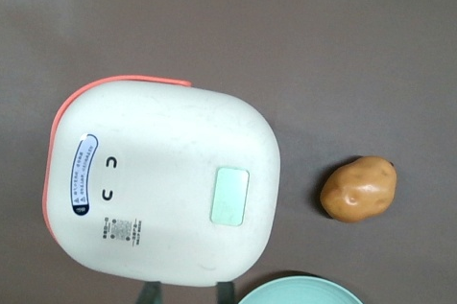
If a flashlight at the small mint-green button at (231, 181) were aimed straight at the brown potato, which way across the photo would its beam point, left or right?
right
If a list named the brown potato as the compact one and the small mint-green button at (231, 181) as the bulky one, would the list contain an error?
yes
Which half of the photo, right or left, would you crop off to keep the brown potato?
left
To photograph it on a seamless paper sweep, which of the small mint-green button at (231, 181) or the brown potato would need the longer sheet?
the brown potato
